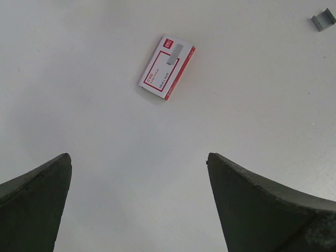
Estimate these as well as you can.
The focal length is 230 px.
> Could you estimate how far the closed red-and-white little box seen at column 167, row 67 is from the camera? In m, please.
0.277
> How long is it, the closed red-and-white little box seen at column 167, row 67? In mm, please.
70
